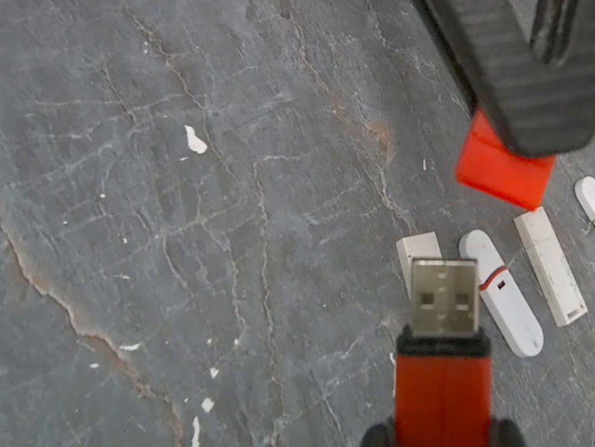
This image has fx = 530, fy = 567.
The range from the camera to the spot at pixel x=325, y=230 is 0.23 metres.
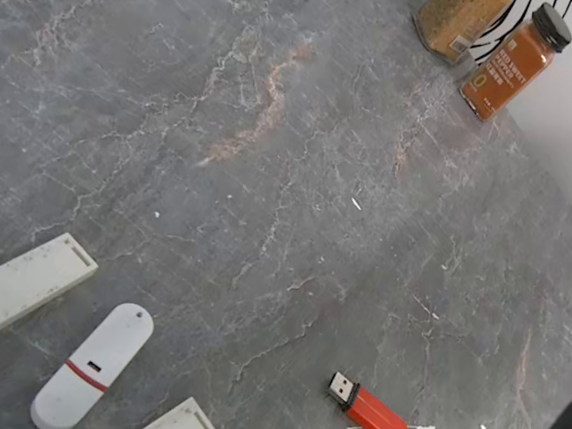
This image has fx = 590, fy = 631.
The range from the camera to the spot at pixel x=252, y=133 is 0.39 metres.
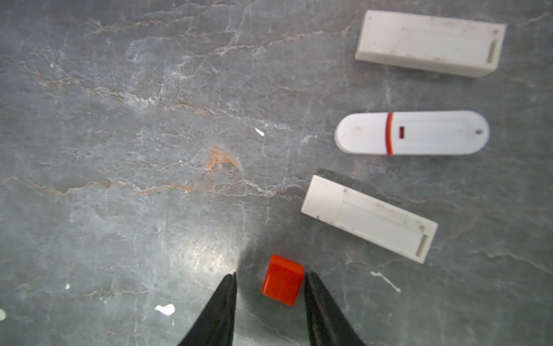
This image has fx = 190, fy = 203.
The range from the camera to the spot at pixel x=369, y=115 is 0.09 metres.
